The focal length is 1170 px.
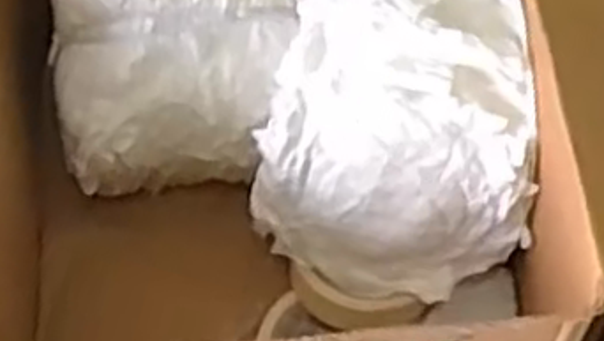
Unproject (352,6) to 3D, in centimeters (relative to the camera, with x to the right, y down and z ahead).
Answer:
(3.1, -10.1, 71.5)

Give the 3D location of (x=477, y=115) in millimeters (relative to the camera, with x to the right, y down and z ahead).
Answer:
(105, -33, 692)

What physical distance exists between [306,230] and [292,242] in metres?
0.015

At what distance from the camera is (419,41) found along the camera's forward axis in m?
0.691

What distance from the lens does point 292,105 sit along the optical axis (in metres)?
0.716

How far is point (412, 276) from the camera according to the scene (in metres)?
0.766

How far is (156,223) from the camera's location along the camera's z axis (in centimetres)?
83.6

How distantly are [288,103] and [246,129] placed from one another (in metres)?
0.053

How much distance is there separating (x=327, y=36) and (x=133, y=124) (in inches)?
5.39

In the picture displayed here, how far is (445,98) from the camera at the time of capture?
0.689 m

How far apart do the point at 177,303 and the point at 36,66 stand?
18.4cm

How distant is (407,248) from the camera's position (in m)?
0.752

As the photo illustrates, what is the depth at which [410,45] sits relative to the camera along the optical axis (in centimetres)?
69.2

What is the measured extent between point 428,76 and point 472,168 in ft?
0.212

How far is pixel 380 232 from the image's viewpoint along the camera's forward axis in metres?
0.743

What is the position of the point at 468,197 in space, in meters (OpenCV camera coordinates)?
(0.103, 0.016, 0.717)

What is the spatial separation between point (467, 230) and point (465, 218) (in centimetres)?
1.4

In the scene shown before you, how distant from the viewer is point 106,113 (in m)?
0.736
